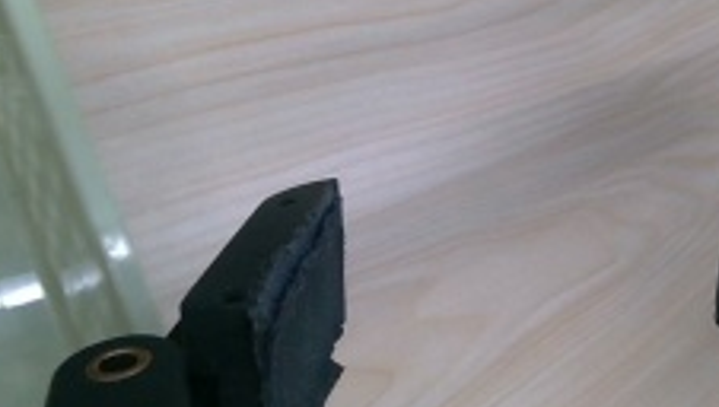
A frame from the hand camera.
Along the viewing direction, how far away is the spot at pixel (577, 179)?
292 millimeters
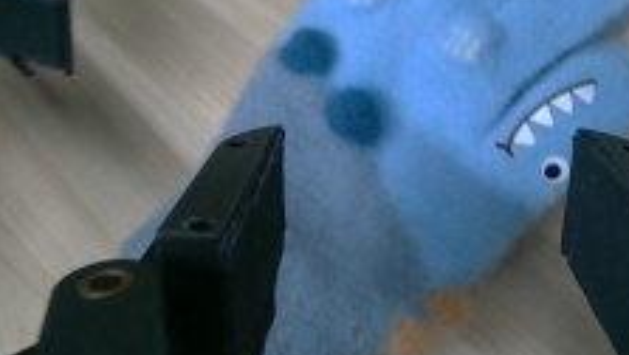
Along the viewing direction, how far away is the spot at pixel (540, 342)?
130 millimeters
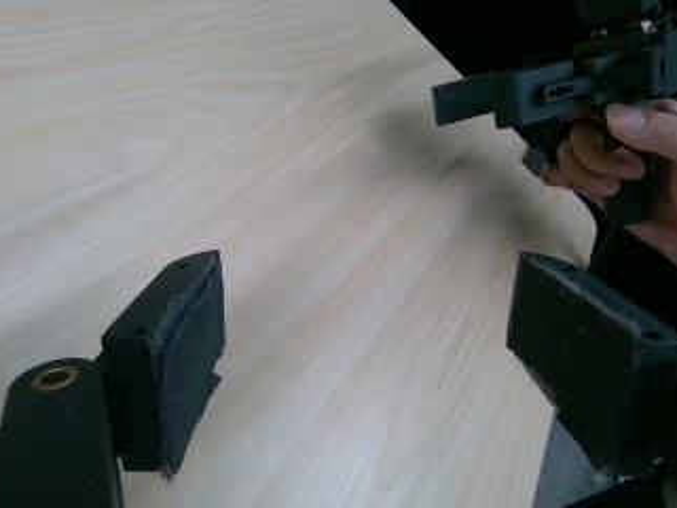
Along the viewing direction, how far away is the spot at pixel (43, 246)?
152 millimeters
